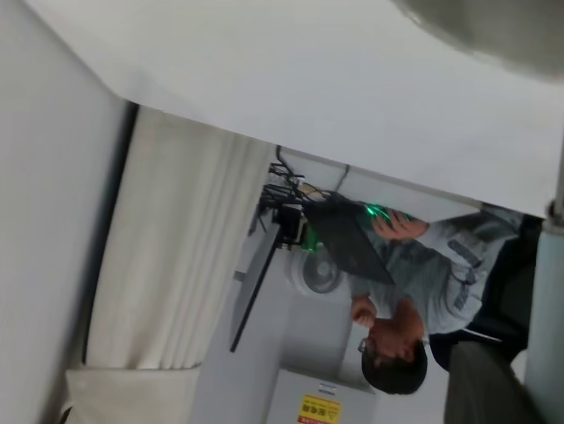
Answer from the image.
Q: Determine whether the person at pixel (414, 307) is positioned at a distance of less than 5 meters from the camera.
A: yes
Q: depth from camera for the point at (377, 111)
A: 0.50 meters
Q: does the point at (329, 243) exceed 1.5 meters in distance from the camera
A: yes
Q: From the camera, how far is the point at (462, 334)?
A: 2.56 meters
